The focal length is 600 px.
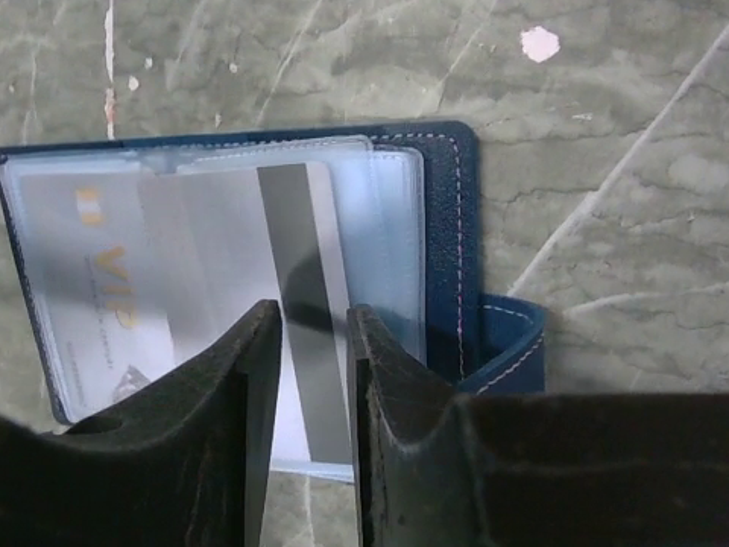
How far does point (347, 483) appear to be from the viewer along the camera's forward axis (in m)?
0.184

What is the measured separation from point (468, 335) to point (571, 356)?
24 mm

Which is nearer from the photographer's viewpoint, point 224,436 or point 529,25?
point 224,436

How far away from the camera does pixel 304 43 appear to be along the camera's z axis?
14.0 centimetres

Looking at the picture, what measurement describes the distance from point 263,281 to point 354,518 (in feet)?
0.266

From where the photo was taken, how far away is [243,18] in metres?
0.145

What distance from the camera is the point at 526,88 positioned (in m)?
0.124

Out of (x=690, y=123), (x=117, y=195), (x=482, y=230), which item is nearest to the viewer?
(x=690, y=123)

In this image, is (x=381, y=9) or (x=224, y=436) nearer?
(x=224, y=436)

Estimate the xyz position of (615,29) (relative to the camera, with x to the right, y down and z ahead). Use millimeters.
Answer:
(48, -47, 114)

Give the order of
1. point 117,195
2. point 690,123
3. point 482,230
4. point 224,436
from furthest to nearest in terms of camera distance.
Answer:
1. point 117,195
2. point 482,230
3. point 690,123
4. point 224,436

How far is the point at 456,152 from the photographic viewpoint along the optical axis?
0.133m

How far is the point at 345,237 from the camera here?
14.8cm

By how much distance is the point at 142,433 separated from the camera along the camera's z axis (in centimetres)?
7.0

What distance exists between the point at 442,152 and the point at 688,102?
4.9 centimetres

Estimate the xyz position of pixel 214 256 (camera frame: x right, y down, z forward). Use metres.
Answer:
(-0.042, -0.005, 0.166)

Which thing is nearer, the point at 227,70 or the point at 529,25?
the point at 529,25

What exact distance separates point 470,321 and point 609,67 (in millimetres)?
63

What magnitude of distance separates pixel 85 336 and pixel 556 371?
15.1 centimetres

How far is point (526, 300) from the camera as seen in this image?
14.0 cm

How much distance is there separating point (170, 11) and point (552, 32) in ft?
0.320

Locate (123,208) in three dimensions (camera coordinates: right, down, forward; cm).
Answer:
(-7.2, -1.9, 17.4)

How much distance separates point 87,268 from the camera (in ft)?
0.618
